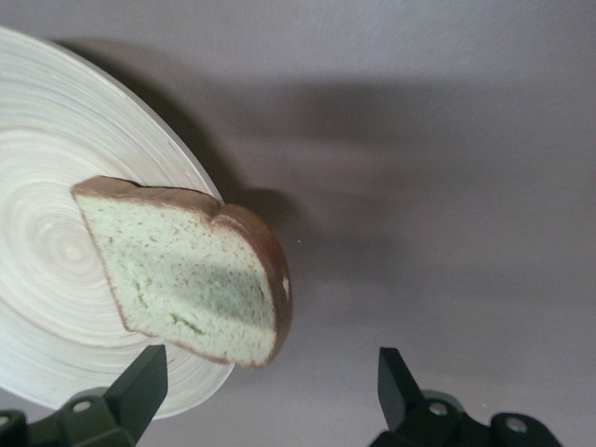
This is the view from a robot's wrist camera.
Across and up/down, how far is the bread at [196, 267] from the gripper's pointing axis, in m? 0.048 left, then 0.030 up
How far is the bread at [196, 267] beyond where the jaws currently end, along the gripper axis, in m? 0.046
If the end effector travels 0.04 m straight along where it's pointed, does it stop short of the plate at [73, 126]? Yes
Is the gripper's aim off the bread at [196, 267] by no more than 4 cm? No
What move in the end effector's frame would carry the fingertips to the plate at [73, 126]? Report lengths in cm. 12.9 left, then 11.4 up, then 7.2 forward
